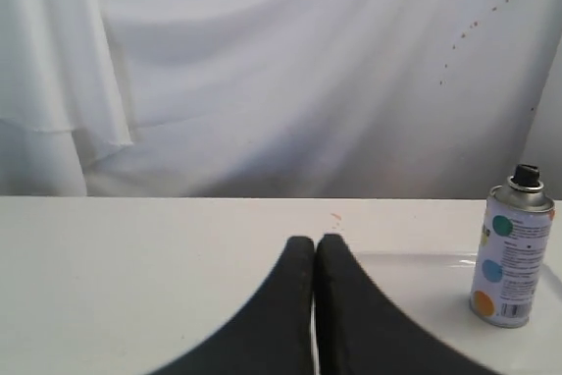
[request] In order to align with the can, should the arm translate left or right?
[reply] I'm going with right.
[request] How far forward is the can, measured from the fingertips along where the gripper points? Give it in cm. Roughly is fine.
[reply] Close to 32 cm.
